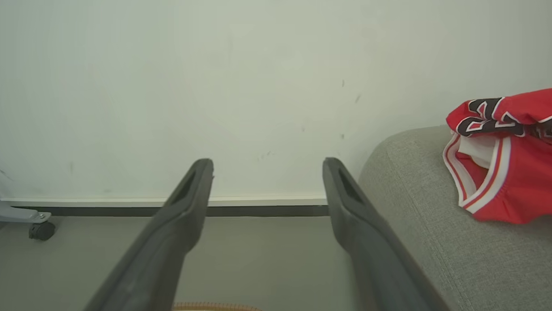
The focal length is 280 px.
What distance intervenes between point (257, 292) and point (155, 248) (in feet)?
1.973

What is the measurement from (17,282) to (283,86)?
0.843 metres

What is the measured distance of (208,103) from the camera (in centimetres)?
63.8

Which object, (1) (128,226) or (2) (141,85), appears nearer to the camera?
(2) (141,85)

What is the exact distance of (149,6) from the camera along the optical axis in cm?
54.9

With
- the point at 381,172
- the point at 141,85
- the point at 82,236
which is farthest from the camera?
the point at 82,236

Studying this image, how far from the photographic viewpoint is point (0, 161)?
794 millimetres

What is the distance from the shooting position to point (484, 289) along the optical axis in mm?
235

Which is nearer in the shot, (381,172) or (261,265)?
(381,172)

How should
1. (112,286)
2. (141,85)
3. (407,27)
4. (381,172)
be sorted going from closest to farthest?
(112,286) → (381,172) → (407,27) → (141,85)

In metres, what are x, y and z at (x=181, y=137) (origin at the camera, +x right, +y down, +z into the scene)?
(-0.238, -0.047, 0.688)

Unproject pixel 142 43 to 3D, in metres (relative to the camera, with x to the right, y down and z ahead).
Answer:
(-0.287, -0.241, 0.586)

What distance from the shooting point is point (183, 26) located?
56.2 cm

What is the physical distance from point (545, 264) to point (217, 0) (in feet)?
2.014

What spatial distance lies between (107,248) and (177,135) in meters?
0.384

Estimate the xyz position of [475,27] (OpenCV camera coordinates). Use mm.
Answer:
(377, -242, 502)

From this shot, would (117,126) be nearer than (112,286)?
No

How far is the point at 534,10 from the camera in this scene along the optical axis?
474 mm

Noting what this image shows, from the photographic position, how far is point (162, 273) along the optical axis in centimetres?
6.8

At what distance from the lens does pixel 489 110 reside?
0.281m

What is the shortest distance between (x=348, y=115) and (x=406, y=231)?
33.4 cm

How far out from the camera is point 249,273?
2.119 feet

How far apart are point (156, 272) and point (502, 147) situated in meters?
0.334
